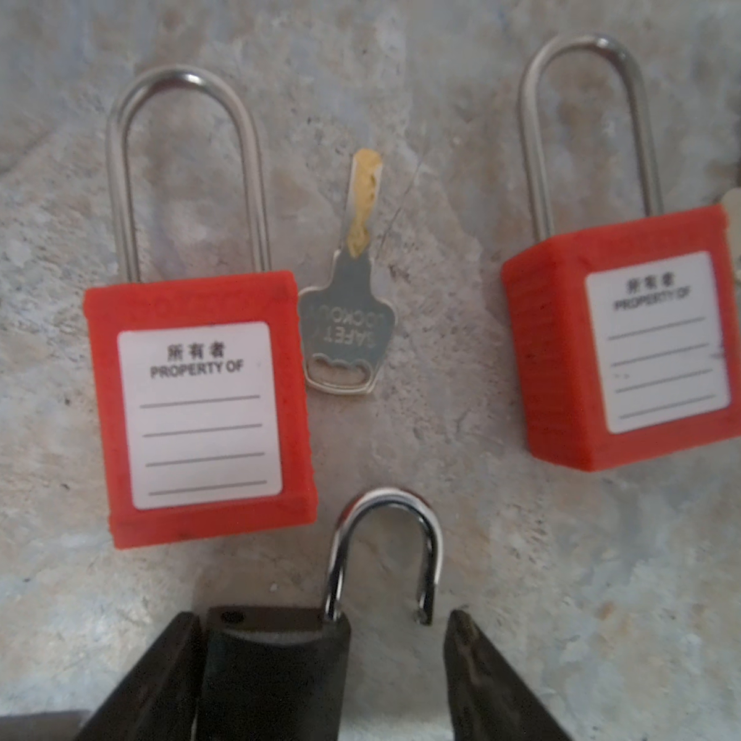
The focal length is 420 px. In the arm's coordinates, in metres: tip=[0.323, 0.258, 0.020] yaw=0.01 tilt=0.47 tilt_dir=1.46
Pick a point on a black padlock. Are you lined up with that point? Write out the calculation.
Black padlock: at (274, 667)
Where the gripper would land: (308, 636)
Error right in the picture ≈ -0.007 m
Error up in the picture ≈ 0.002 m
Picture right, in the arm's axes = (cos(yaw), sin(yaw)) = (cos(0.01), sin(0.01)) = (1.000, 0.010)
Picture up, in the arm's axes = (-sin(yaw), cos(yaw)) = (-0.010, 1.000)
Move = error right · picture right + error up · picture up = -0.007 · (1.000, 0.010) + 0.002 · (-0.010, 1.000) = (-0.007, 0.002) m
New position = tip + move = (0.323, 0.258) + (-0.007, 0.002) = (0.316, 0.260) m
Distance to move = √((-0.007)² + 0.002²) = 0.007 m
Lined up (within 0.02 m)? 0.007 < 0.02, so yes
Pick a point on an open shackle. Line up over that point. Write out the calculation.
Open shackle: at (389, 494)
Where the gripper would land: (308, 636)
Error right in the picture ≈ 0.019 m
Error up in the picture ≈ 0.029 m
Picture right, in the arm's axes = (cos(yaw), sin(yaw)) = (cos(0.01), sin(0.01)) = (1.000, 0.010)
Picture up, in the arm's axes = (-sin(yaw), cos(yaw)) = (-0.010, 1.000)
Move = error right · picture right + error up · picture up = 0.019 · (1.000, 0.010) + 0.029 · (-0.010, 1.000) = (0.019, 0.029) m
New position = tip + move = (0.323, 0.258) + (0.019, 0.029) = (0.342, 0.287) m
Distance to move = √(0.019² + 0.029²) = 0.035 m
Lined up before the move (within 0.02 m)? 0.035 ≥ 0.02, so no
